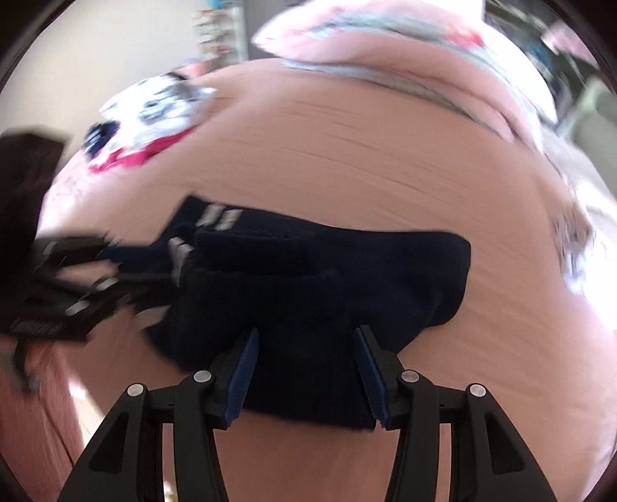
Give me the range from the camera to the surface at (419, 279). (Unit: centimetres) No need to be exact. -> 16 cm, roughly.
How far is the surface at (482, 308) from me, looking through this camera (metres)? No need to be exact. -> 0.15 m or so.
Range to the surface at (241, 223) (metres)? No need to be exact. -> 0.20 m or so.
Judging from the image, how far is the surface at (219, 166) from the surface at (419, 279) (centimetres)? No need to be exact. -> The distance is about 27 cm.
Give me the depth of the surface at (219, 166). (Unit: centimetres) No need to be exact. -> Estimated at 28 cm.
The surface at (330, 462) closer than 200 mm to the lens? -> Yep
